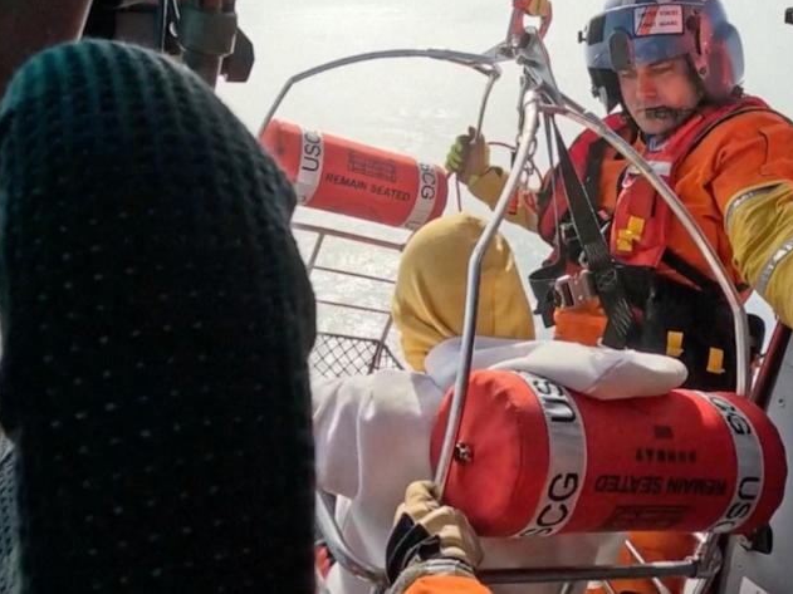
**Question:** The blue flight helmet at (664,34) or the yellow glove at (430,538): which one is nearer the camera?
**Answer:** It looks like the yellow glove is nearer.

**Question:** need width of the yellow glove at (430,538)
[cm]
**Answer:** Approximately 12 centimetres.

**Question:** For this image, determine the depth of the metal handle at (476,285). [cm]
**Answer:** 221 centimetres, roughly.

